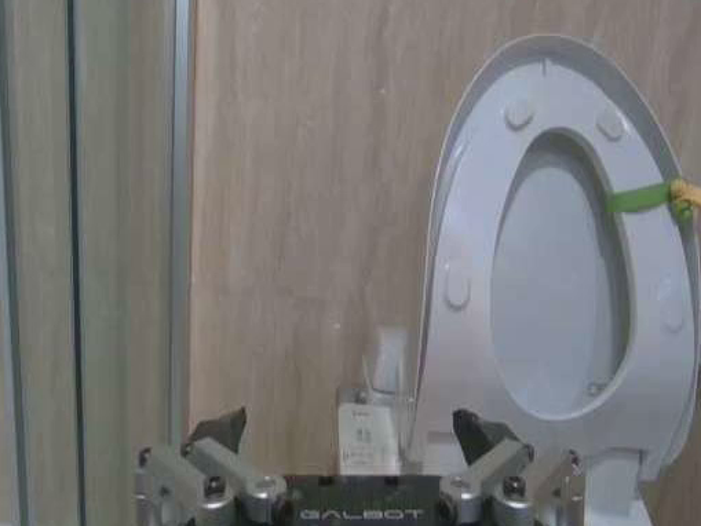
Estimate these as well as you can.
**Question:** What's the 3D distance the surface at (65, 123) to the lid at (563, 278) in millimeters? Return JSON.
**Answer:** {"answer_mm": 685}

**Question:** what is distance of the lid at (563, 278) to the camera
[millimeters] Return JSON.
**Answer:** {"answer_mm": 666}

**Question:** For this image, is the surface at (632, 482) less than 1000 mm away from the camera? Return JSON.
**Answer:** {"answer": true}

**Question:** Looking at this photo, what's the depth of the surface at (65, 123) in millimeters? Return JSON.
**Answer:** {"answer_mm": 526}

